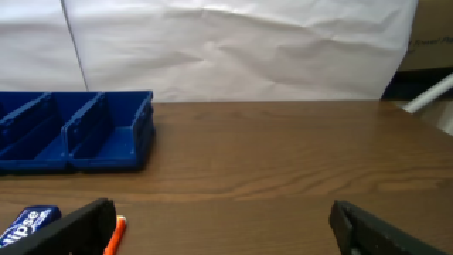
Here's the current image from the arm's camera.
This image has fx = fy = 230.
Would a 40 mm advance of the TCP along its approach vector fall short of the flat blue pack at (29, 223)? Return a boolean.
True

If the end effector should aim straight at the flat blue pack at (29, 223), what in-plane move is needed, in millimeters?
213 mm left / 133 mm down.

